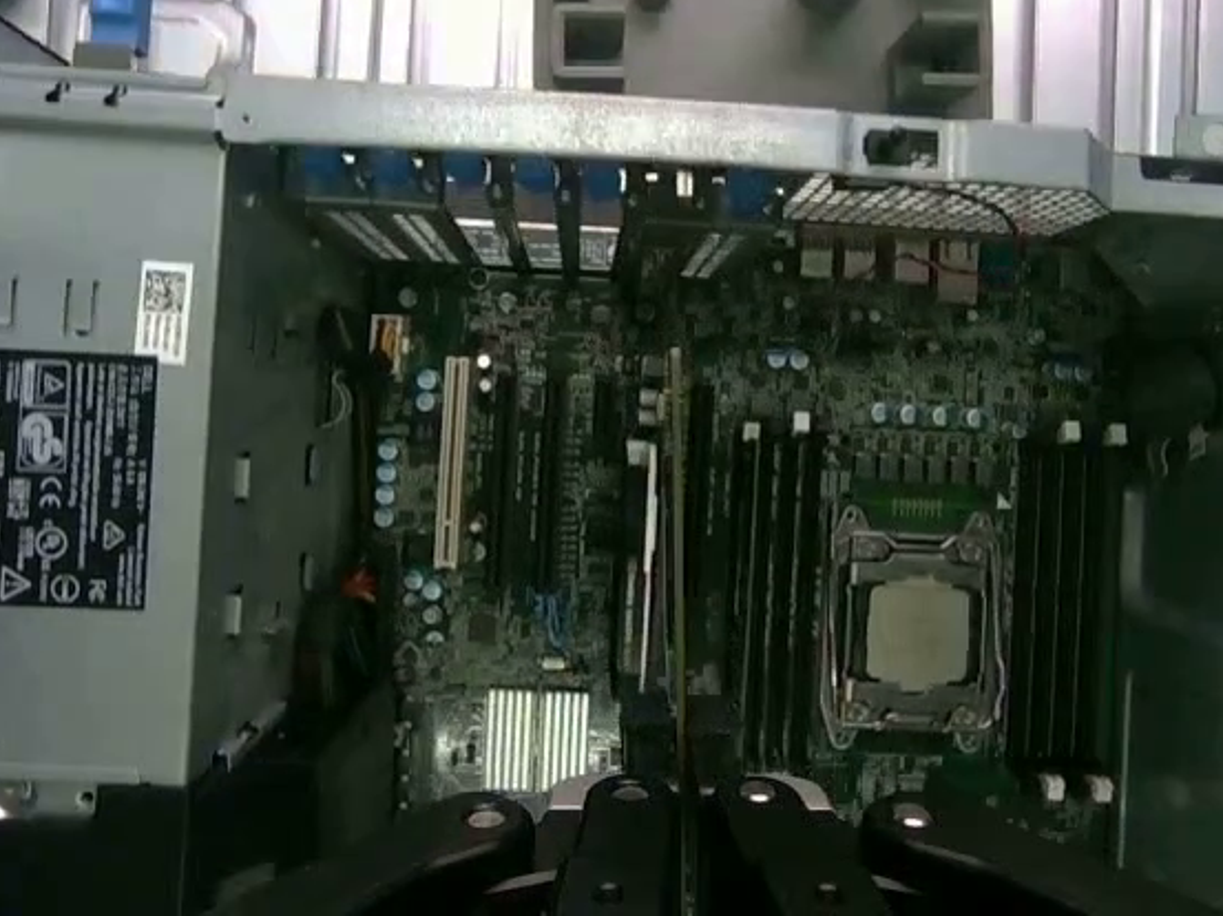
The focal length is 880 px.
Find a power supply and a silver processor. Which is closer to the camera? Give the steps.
Power supply: at (71, 476), depth ~ 21.8 cm
Silver processor: at (916, 633), depth ~ 36.6 cm
Depths: 21.8 < 36.6
Closer to the camera: power supply
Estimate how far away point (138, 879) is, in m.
0.216
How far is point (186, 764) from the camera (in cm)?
21.9
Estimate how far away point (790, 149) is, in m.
0.224
